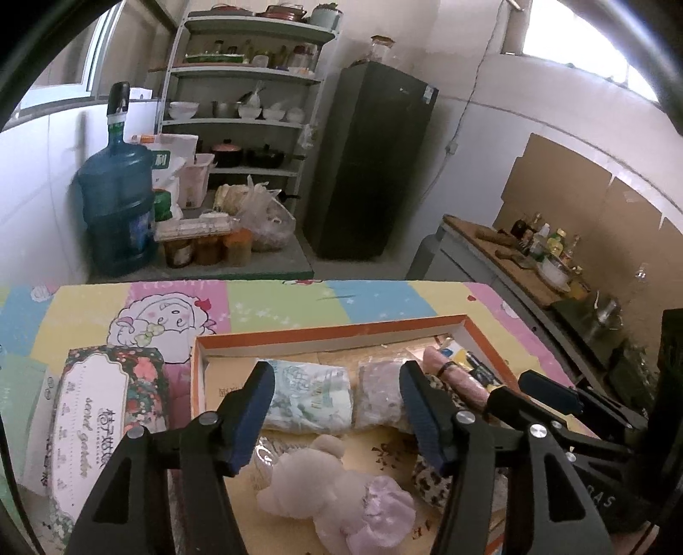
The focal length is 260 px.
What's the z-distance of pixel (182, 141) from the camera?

About 756 mm.

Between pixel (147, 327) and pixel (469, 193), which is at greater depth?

Pixel (469, 193).

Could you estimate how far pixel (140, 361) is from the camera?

About 126 mm.

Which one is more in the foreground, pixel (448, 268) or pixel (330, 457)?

Pixel (330, 457).

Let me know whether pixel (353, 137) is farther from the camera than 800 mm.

Yes.

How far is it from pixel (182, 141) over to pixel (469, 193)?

About 1618 mm.

